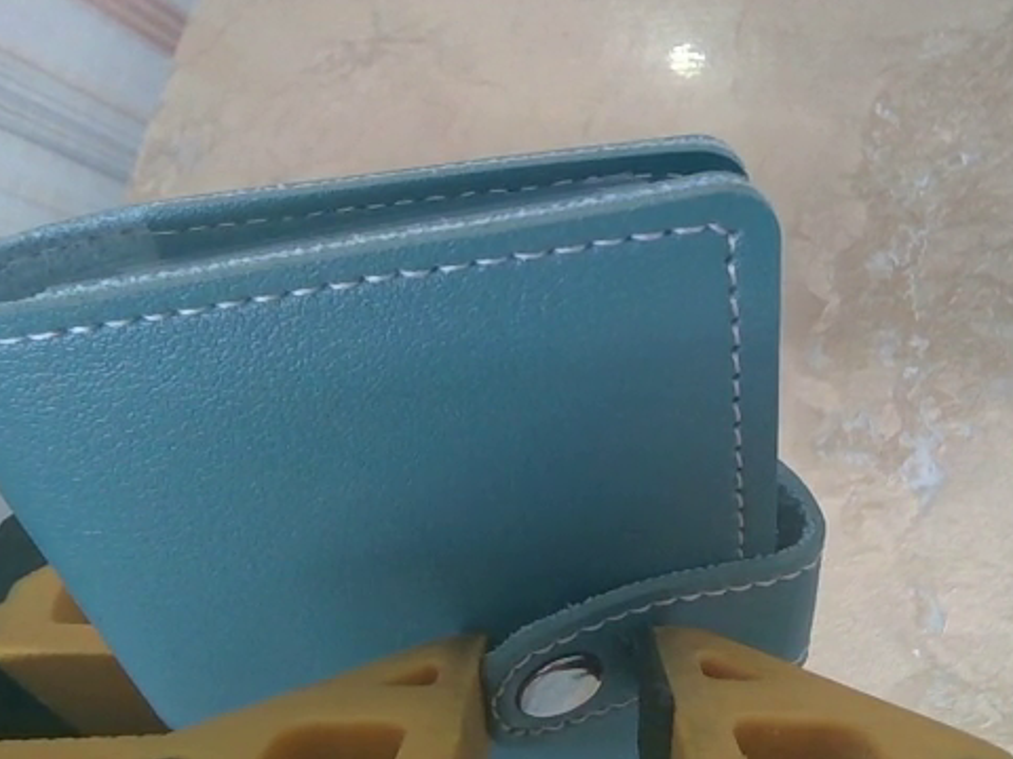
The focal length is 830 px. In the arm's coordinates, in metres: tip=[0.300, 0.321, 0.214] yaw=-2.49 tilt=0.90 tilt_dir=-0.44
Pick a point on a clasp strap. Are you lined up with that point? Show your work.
Clasp strap: at (594, 679)
Where the gripper would land if lowered vertically: (573, 669)
Error right in the picture ≈ 0.004 m
Error up in the picture ≈ 0.000 m
Picture right, in the arm's axes = (cos(yaw), sin(yaw)) = (cos(-2.49), sin(-2.49)) = (-0.795, -0.606)
Picture up, in the arm's axes = (-sin(yaw), cos(yaw)) = (0.606, -0.795)
Move = error right × picture right + error up × picture up = 0.004 × (-0.795, -0.606) + 0.000 × (0.606, -0.795) = (-0.003, -0.002) m
Goal = tip + move = (0.300, 0.321) + (-0.003, -0.002) = (0.297, 0.319) m
Distance to move = √((-0.003)² + (-0.002)²) = 0.004 m
Lined up (within 0.02 m)? 0.004 < 0.02, so yes
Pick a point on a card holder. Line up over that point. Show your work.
Card holder: at (385, 441)
Where the gripper would land if lowered vertically: (573, 669)
Error right in the picture ≈ 0.000 m
Error up in the picture ≈ 0.020 m
Picture right, in the arm's axes = (cos(yaw), sin(yaw)) = (cos(-2.49), sin(-2.49)) = (-0.795, -0.606)
Picture up, in the arm's axes = (-sin(yaw), cos(yaw)) = (0.606, -0.795)
Move = error right × picture right + error up × picture up = 0.000 × (-0.795, -0.606) + 0.020 × (0.606, -0.795) = (0.012, -0.016) m
Goal = tip + move = (0.300, 0.321) + (0.012, -0.016) = (0.312, 0.305) m
Distance to move = √(0.012² + (-0.016)²) = 0.02000 m
Lined up already (within 0.02 m)? 0.02000 ≥ 0.02, so no
